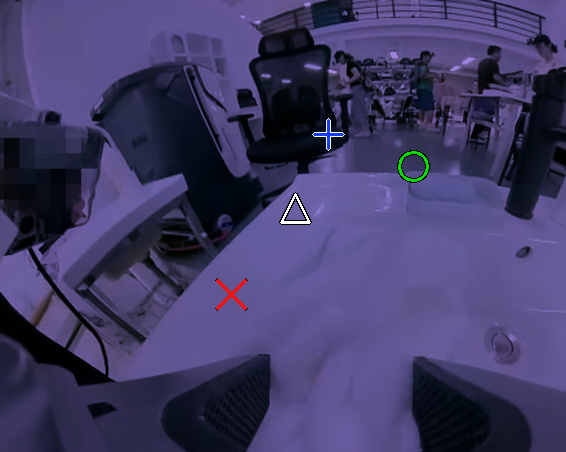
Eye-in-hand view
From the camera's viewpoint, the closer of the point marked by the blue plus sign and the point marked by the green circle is the point marked by the blue plus sign.
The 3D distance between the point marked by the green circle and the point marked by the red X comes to 226 cm.
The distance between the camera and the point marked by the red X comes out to 17 cm.
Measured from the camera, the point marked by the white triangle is 28 cm away.
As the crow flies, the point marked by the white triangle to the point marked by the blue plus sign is 88 cm.
